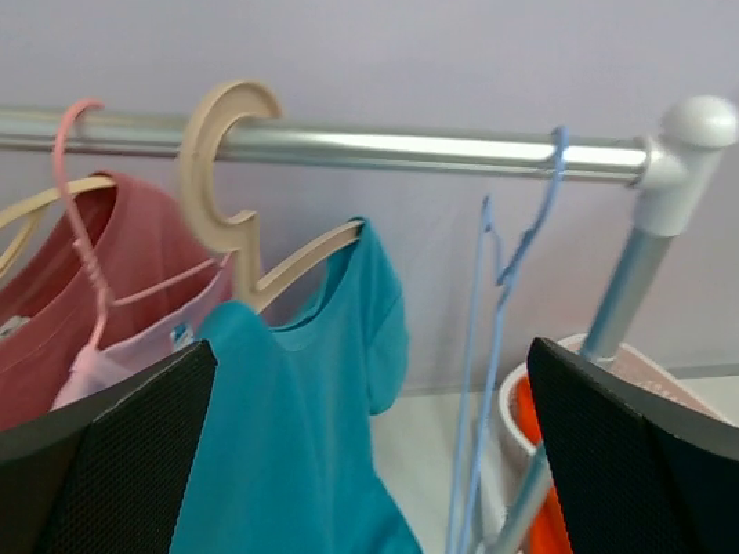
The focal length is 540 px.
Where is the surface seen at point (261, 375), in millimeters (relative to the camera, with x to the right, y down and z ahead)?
(-60, 55, 300)

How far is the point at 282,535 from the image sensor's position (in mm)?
359

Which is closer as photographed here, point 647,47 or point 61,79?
point 61,79

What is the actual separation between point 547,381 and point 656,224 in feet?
0.534

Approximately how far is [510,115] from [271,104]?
1.039 ft

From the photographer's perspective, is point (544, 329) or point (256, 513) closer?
point (256, 513)

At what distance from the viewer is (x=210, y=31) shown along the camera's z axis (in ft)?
1.390

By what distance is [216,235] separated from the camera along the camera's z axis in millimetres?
245

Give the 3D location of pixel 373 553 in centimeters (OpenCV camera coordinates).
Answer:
(0.5, 30.7, 59.0)

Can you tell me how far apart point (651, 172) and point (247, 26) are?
326 mm

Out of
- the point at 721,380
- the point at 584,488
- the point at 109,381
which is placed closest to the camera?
the point at 584,488

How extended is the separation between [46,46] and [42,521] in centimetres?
45.1

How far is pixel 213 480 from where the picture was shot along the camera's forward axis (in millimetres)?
279

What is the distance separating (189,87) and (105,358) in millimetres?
265

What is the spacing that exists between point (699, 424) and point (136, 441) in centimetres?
10.0

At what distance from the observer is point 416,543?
0.600 meters

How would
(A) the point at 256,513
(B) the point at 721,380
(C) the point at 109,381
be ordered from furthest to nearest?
(B) the point at 721,380 > (A) the point at 256,513 > (C) the point at 109,381

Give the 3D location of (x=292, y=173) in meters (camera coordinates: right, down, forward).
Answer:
(-0.073, -0.098, 0.517)

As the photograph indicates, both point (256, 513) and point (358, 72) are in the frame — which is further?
point (358, 72)

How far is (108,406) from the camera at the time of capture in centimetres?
9.6

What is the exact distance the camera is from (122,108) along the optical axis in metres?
0.454

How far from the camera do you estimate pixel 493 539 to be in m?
0.589

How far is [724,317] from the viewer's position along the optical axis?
76.4cm
